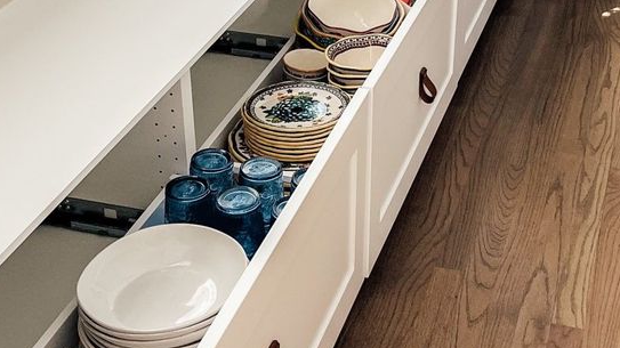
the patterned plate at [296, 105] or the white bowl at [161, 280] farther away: patterned plate
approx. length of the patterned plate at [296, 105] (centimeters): 21.3
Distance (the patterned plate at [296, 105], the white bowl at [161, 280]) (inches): 24.0
